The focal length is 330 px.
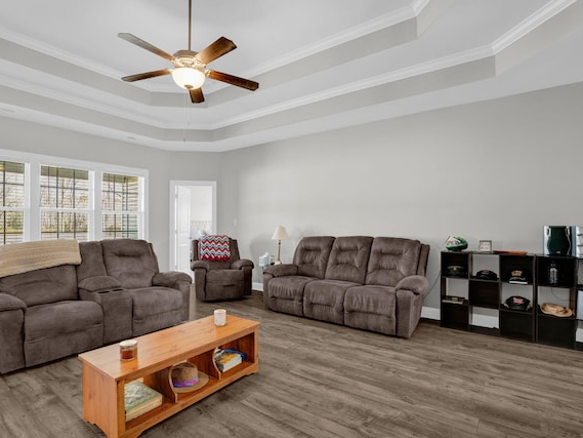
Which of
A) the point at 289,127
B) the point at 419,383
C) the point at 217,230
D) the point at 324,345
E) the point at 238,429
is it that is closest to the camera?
the point at 238,429

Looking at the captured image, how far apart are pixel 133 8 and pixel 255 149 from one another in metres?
3.37

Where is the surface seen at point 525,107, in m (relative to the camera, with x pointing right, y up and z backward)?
(2.69, 1.28, -3.86)

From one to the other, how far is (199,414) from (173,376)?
337 mm

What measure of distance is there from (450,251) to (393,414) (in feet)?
7.69

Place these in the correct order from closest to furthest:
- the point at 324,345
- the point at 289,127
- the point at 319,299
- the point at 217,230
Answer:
1. the point at 324,345
2. the point at 319,299
3. the point at 289,127
4. the point at 217,230

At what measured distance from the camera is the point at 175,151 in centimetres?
657

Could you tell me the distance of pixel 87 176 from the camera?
5519 millimetres

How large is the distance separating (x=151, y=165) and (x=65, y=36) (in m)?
2.85

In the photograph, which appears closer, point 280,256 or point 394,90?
point 394,90

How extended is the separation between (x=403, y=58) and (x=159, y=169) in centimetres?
475

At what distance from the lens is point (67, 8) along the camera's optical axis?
10.2ft

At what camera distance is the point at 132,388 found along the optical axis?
2.19 metres

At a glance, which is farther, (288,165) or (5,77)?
(288,165)

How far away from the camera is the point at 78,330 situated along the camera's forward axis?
3.11 metres

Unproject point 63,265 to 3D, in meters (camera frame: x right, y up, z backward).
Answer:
(-2.48, -0.50, -3.62)

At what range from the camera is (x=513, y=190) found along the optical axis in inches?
154

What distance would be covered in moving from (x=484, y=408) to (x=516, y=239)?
2315 millimetres

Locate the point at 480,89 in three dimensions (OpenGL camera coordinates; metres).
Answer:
(2.10, 1.44, -3.73)

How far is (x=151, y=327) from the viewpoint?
3.73 metres

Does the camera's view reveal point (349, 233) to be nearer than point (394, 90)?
No

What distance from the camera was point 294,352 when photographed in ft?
10.6

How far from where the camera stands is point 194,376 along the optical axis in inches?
94.2
